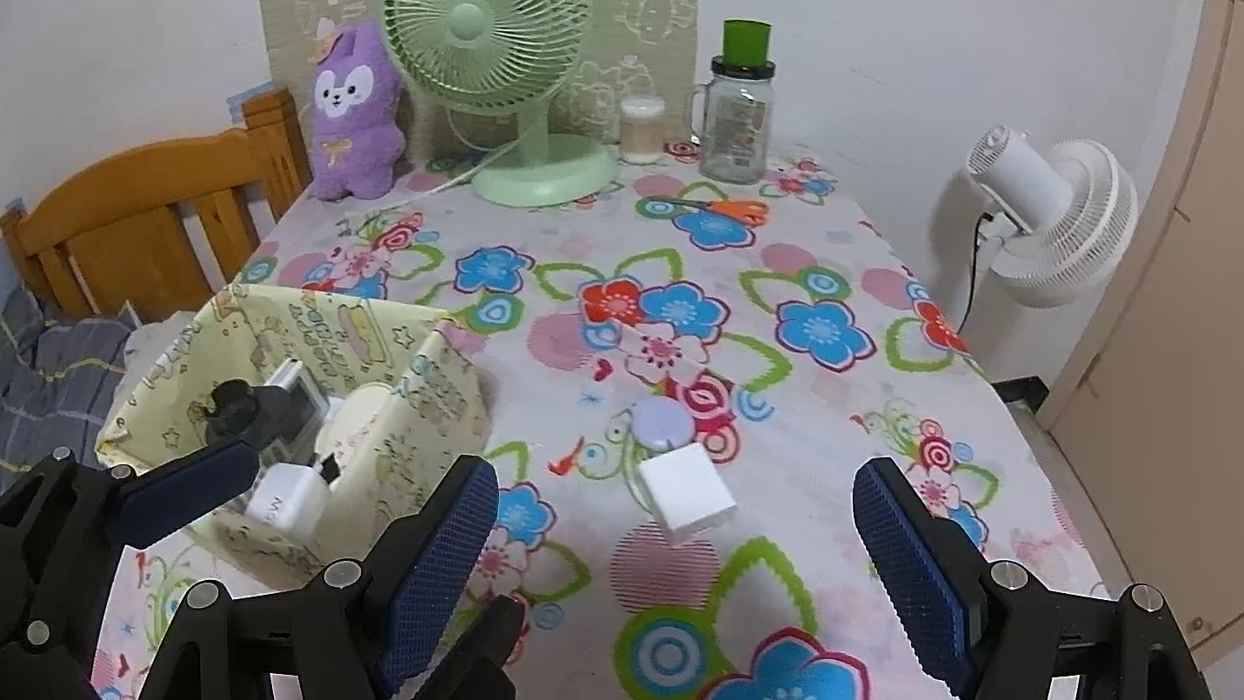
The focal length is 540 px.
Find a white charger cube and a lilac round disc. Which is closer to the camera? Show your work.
White charger cube: pixel (685, 493), depth ≈ 27.0 cm
Lilac round disc: pixel (663, 423), depth ≈ 32.4 cm
Comparison: 27.0 < 32.4
Closer: white charger cube
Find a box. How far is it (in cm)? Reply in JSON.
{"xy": [435, 397], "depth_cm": 24.6}
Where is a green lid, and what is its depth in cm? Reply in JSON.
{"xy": [747, 43], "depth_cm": 50.8}
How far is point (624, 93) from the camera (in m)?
0.66
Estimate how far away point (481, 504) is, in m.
0.10
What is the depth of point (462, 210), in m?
0.54
